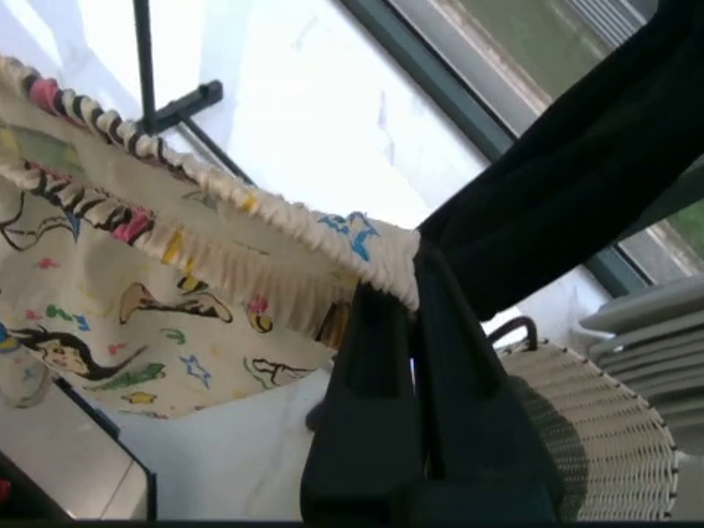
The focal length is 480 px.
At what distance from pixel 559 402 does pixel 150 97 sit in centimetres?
96.1

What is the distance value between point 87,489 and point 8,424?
12.7 centimetres

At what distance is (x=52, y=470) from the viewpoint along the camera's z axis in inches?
23.17

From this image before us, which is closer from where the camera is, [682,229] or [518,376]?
[518,376]

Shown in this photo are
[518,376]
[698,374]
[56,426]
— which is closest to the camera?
[56,426]

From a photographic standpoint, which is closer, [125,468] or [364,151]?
[125,468]

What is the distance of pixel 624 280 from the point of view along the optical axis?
1215 millimetres

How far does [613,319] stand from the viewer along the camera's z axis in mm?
1148

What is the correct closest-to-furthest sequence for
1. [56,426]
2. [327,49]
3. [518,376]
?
[56,426] → [518,376] → [327,49]

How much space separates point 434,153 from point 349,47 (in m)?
0.389

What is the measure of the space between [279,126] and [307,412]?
0.676 metres

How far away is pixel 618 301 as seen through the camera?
1.170m

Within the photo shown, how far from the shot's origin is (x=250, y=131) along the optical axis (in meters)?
1.138

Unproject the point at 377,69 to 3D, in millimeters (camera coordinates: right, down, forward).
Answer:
(75, -552, 1346)

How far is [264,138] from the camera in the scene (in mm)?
1144

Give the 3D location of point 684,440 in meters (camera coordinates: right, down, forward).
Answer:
(0.812, 0.432, 1.130)

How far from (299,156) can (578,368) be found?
0.769m

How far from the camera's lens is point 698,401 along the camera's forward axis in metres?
1.055

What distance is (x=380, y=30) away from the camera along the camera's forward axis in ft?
4.368

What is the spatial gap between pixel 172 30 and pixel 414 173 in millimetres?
701

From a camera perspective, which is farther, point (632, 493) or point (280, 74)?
point (280, 74)

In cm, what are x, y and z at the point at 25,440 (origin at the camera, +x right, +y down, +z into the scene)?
(-40.5, 22.0, 59.2)

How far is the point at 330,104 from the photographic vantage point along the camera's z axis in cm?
124.6
